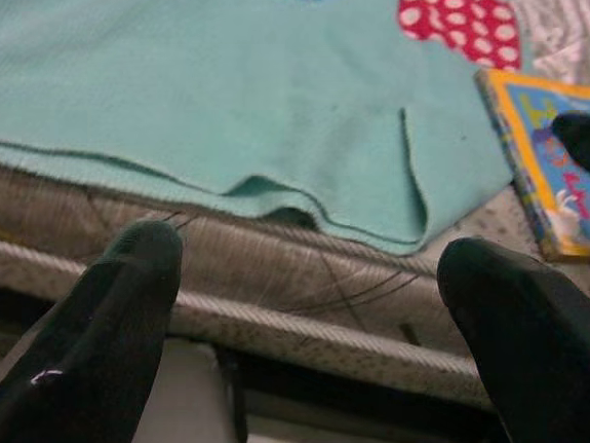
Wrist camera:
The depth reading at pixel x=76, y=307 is 6.2cm.
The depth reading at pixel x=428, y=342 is 30.0cm.
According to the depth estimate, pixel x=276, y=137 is 28.2cm from the camera.
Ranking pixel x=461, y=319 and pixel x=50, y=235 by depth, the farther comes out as pixel x=50, y=235.
